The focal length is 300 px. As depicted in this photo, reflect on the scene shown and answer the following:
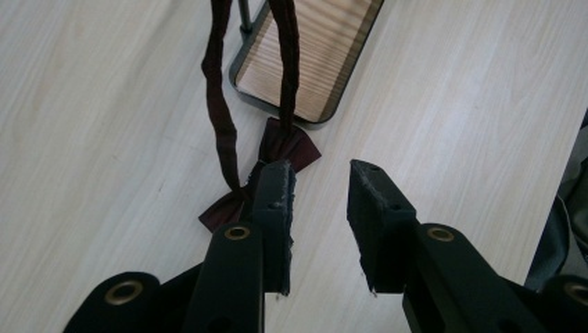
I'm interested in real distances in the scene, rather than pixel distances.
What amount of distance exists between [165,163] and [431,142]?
25.3 cm

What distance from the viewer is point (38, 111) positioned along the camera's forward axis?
0.930 ft

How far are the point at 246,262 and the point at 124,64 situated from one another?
299 millimetres

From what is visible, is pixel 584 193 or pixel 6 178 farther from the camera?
pixel 584 193

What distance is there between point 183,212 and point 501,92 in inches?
12.93

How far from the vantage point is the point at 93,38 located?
0.291 m

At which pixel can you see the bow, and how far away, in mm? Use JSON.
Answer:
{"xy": [287, 146], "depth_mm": 275}

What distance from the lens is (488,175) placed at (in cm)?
28.7

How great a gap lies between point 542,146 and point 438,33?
0.491ft

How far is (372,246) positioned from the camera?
8.2cm

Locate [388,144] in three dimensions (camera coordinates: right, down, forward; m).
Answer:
(0.090, -0.021, 0.287)

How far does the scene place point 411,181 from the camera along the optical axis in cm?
28.5

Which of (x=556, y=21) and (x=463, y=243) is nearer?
(x=463, y=243)

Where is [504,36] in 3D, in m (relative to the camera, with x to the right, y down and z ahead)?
(0.212, -0.131, 0.302)

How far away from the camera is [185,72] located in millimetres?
290

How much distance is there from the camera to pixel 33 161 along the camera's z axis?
0.279 meters

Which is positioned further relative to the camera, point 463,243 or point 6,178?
point 6,178

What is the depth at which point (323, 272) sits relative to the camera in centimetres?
27.4
